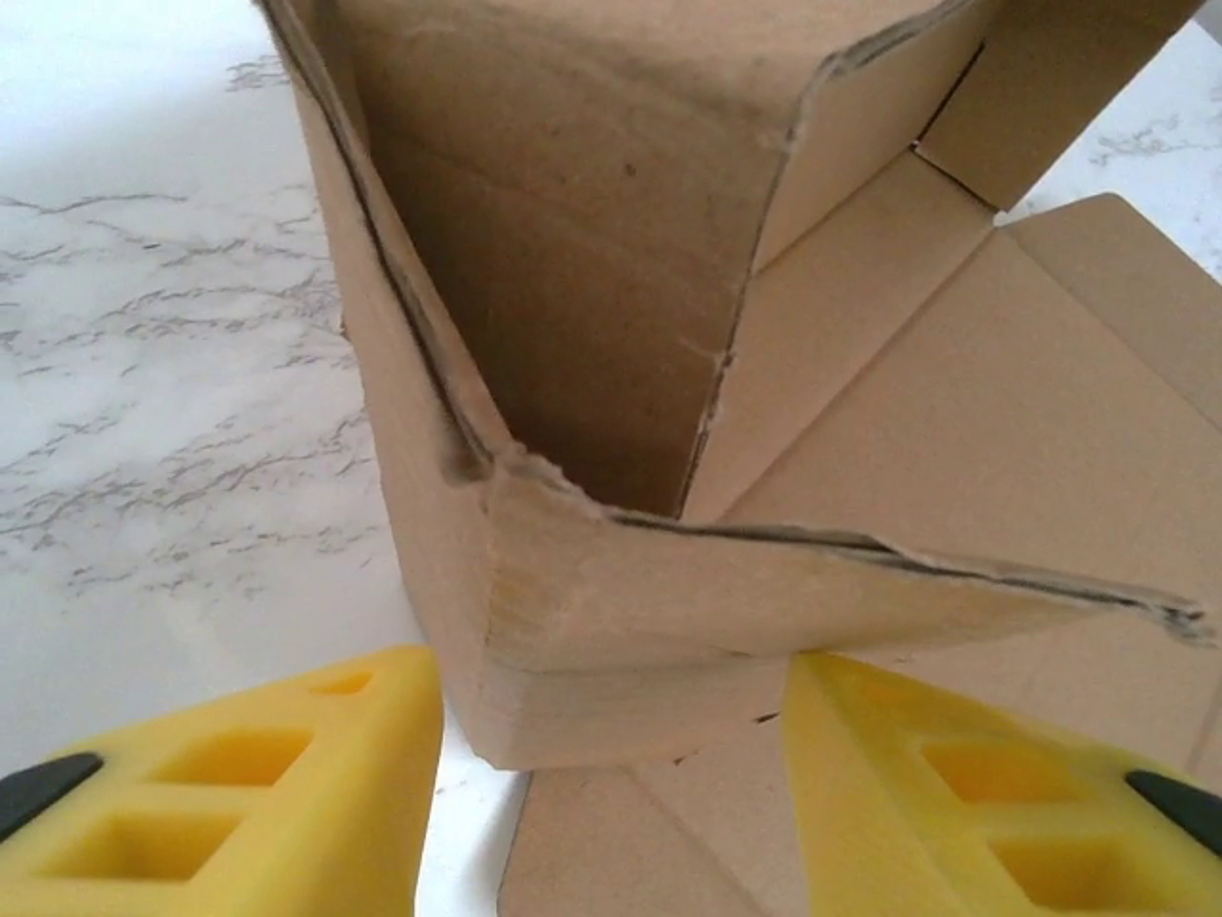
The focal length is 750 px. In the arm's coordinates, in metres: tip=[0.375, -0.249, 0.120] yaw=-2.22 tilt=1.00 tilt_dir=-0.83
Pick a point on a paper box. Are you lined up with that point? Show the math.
Paper box: at (919, 367)
Where the gripper would land, going straight down: (497, 751)
Offset right in the image ≈ 0.145 m
Offset up in the image ≈ 0.139 m
Image right, in the arm's axes = (cos(yaw), sin(yaw)) = (cos(-2.22), sin(-2.22)) = (-0.605, -0.797)
Image up, in the arm's axes = (-sin(yaw), cos(yaw)) = (0.797, -0.605)
Move = offset right · image right + offset up · image up = 0.145 · (-0.605, -0.797) + 0.139 · (0.797, -0.605) = (0.023, -0.200) m
New position = tip + move = (0.375, -0.249) + (0.023, -0.200) = (0.398, -0.449) m
Length of the move = √(0.023² + (-0.200)²) = 0.201 m
Lined up (within 0.02 m)? 0.201 ≥ 0.02, so no
